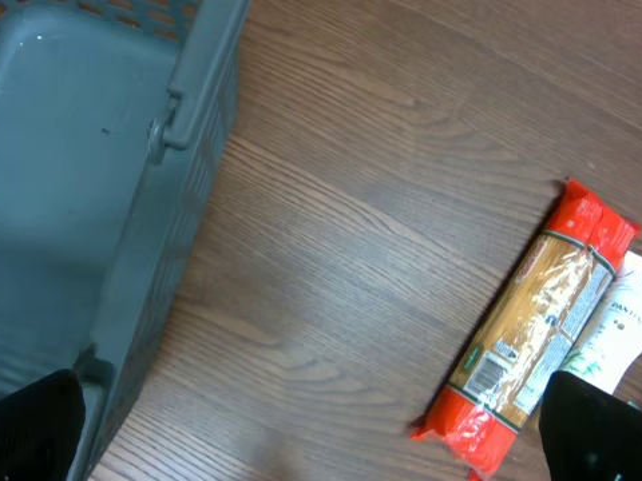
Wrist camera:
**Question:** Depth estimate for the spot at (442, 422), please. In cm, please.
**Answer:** Around 41.0 centimeters.

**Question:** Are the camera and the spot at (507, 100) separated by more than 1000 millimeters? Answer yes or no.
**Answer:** No.

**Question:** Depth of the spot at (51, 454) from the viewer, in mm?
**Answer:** That's 81 millimeters.

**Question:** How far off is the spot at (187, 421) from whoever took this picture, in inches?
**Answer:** It's about 16.4 inches away.

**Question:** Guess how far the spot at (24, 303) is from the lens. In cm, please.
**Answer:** Roughly 39.4 centimeters.

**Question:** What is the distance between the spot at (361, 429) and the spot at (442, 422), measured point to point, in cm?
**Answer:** approx 7.8 centimeters

